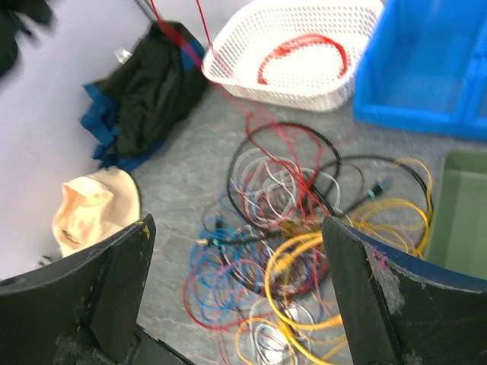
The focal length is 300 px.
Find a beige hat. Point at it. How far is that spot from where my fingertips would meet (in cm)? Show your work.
Where the fingertips would meet: at (238, 224), depth ≈ 14.9 cm
Beige hat: at (102, 201), depth ≈ 65.6 cm
Ahead = object depth − fingertip depth = 65.6 − 14.9 = 50.7 cm
Right of the fingertips ≈ -30.7 cm
Down from the fingertips ≈ 2.1 cm
Total distance = √(ahead² + right² + down²) = √(50.7² + (-30.7)² + 2.1²) = 59.3 cm
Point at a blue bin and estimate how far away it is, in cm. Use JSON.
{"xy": [421, 72], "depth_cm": 52.3}
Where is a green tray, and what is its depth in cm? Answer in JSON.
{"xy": [457, 247], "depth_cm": 39.0}
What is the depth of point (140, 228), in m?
0.128
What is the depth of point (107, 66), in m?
0.796
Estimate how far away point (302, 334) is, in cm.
42.2
